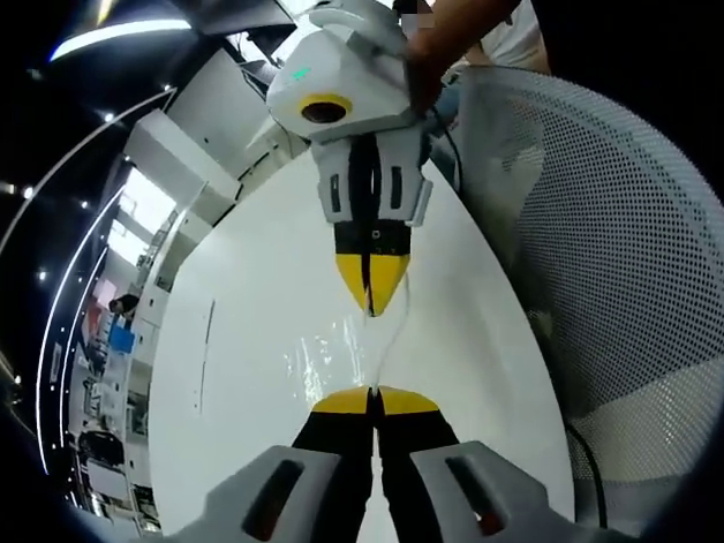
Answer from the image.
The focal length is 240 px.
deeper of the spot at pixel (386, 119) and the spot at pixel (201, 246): the spot at pixel (201, 246)
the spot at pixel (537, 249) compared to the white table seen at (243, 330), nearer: the spot at pixel (537, 249)
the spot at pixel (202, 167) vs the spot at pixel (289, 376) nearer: the spot at pixel (289, 376)
